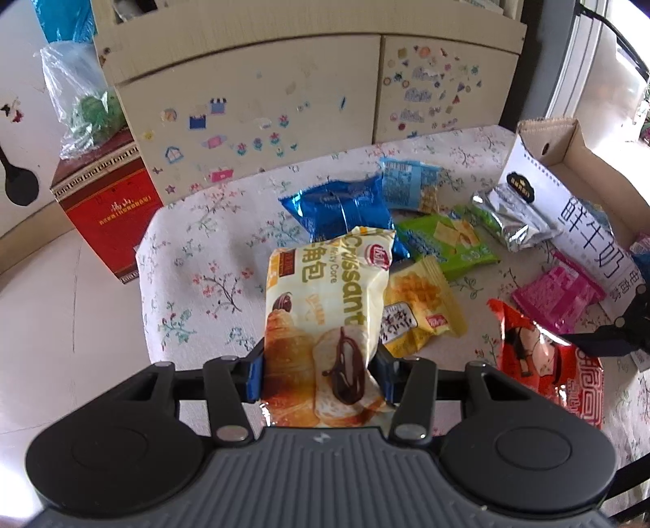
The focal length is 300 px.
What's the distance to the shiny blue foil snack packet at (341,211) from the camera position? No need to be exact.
~205 millimetres
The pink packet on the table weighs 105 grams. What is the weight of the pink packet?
The pink packet weighs 105 grams.
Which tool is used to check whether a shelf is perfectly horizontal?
A spirit level
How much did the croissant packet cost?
The photo doesn't show what the croissant packet cost, so I can't tell.
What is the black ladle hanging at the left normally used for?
A ladle is normally used for scooping and serving soup or other liquid food.
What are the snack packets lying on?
They are lying on a table covered with a pale flower-patterned cloth.
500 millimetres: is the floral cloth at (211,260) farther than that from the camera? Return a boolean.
false
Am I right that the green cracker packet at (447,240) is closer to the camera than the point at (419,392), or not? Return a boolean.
false
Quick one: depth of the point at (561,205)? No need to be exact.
~217 millimetres
